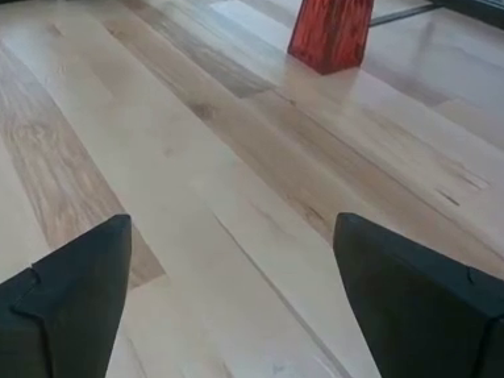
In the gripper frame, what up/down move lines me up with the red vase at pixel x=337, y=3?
up 50mm

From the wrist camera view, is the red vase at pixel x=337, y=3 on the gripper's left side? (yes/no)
no

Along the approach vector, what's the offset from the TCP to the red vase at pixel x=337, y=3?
~285mm

